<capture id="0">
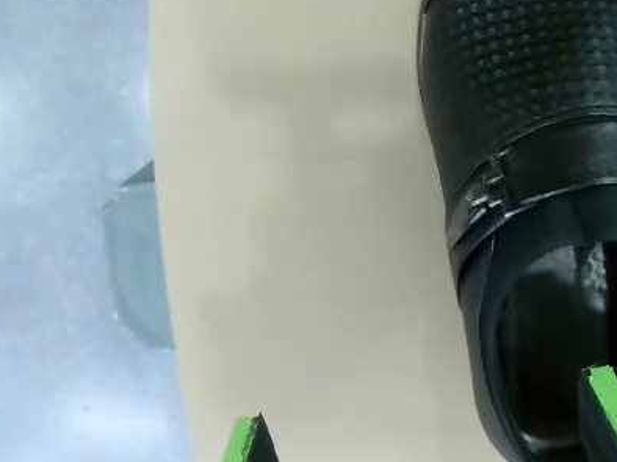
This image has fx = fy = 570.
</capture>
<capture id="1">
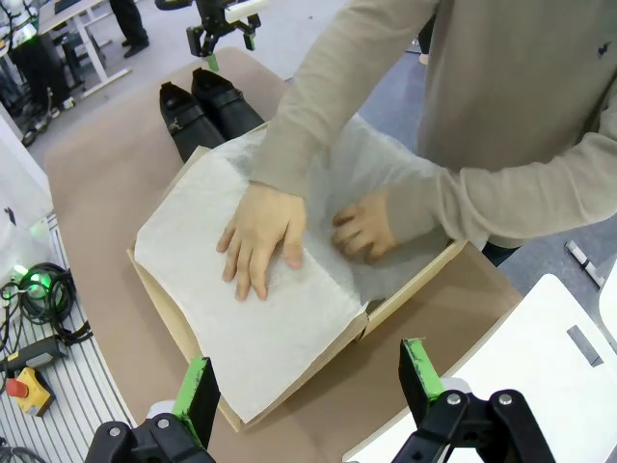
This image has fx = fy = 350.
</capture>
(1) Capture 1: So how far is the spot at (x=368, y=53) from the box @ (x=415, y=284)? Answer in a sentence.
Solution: The segment joining the spot at (x=368, y=53) and the box @ (x=415, y=284) has a length of 29.0 centimetres.
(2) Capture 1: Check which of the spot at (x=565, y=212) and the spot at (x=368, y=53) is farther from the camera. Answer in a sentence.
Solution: Between the spot at (x=565, y=212) and the spot at (x=368, y=53), the one lying at greater depth is the spot at (x=368, y=53).
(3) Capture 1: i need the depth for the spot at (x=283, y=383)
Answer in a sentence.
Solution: The range from the camera to the spot at (x=283, y=383) is 39.2 centimetres.
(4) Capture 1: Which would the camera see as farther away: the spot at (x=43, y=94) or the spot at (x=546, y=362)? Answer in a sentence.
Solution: Of the spot at (x=43, y=94) and the spot at (x=546, y=362), the one sitting further away is the spot at (x=43, y=94).
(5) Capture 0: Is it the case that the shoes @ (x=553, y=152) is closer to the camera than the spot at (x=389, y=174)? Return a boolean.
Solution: True
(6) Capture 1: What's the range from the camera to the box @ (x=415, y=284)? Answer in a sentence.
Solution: Looking through the camera, the box @ (x=415, y=284) is about 39.8 centimetres away.
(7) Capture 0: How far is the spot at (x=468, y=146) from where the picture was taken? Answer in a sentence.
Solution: The z-distance from the camera to the spot at (x=468, y=146) is 19.2 centimetres.
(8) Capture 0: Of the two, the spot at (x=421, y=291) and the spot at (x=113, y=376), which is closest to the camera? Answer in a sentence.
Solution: Weighing the spot at (x=421, y=291) against the spot at (x=113, y=376) for camera distance, the nearer is the spot at (x=421, y=291).
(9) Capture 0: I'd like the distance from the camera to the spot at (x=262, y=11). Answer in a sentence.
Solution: Looking through the camera, the spot at (x=262, y=11) is about 24.3 centimetres away.
